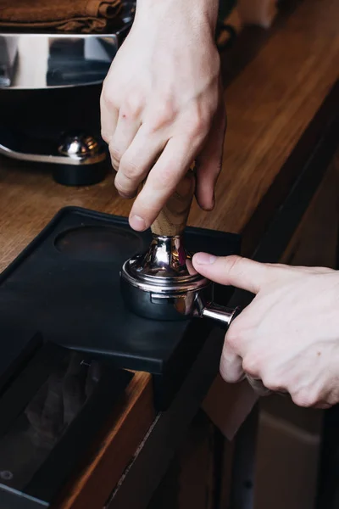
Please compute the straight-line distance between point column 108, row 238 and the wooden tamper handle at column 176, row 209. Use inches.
5.4

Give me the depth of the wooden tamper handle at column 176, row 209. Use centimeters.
78.9

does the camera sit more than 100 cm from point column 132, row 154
No

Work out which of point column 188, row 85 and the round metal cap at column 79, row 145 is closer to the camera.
point column 188, row 85

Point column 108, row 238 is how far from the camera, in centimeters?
91.2

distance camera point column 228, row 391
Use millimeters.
1016

